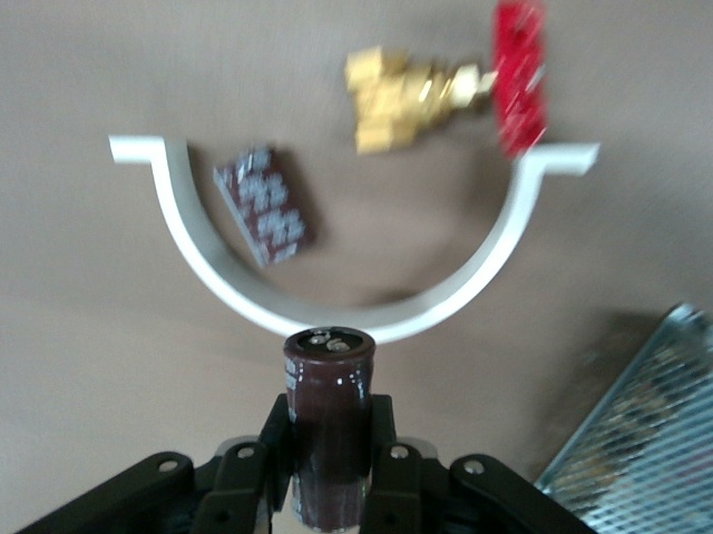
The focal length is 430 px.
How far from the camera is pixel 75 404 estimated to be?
273 millimetres

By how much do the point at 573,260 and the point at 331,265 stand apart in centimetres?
11.2

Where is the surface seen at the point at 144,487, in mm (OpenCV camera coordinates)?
(-51, 51, 101)

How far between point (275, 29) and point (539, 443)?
9.43 inches

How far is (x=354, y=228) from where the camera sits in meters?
0.206

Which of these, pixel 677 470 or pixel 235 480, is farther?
pixel 677 470

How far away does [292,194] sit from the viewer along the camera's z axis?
0.620 ft

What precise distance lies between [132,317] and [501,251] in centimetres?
20.2

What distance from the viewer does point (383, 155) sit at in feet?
0.631

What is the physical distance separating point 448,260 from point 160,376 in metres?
0.181

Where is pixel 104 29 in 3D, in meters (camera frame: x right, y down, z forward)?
(-0.115, -0.109, 0.192)

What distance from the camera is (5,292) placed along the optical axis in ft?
0.824

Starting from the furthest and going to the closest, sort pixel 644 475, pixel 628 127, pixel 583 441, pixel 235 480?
pixel 583 441, pixel 644 475, pixel 628 127, pixel 235 480

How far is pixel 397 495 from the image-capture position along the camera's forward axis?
0.092 metres

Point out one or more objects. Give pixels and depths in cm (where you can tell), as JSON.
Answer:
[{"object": "white curved bracket", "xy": [335, 320]}, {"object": "dark brown capacitor", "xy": [329, 389], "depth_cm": 13.0}]

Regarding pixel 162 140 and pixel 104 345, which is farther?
pixel 104 345

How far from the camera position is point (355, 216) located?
204 mm

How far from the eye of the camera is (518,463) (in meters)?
0.235
